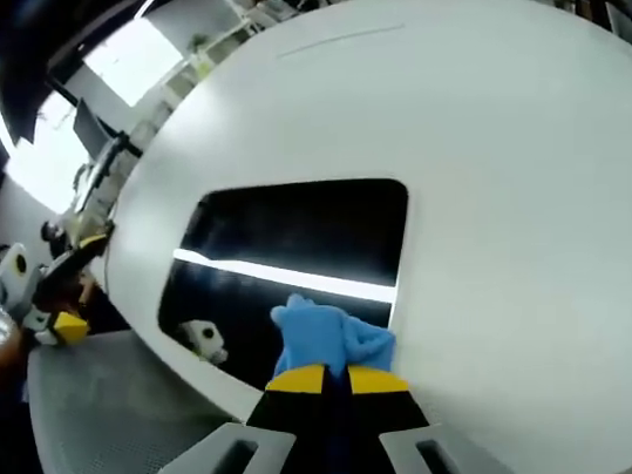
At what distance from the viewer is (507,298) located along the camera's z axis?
4.03 inches

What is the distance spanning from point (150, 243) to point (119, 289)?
0.117 metres

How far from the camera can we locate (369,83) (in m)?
0.242

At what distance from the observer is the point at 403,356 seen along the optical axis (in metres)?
0.114

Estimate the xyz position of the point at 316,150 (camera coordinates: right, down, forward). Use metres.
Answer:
(0.000, -0.080, 0.219)

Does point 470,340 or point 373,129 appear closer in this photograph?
point 470,340

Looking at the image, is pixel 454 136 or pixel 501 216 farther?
pixel 454 136

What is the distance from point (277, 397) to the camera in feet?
0.235

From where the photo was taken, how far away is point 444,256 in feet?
0.423

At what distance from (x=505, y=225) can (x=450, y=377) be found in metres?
0.095

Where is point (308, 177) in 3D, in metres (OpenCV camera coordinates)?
(-0.006, -0.050, 0.205)

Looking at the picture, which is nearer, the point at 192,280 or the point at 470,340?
the point at 470,340

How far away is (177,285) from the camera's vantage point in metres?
0.218

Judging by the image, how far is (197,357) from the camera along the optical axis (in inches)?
6.71

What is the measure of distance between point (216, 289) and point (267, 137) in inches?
7.02

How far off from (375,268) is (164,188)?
0.377 m

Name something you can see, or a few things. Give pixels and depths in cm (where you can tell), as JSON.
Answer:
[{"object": "crumpled light-blue cleaning cloth", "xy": [330, 337], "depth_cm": 10.9}, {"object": "dark rectangular mirror", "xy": [289, 243]}, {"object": "grey mesh panel", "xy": [101, 425]}]

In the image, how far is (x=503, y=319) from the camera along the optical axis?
9.9cm
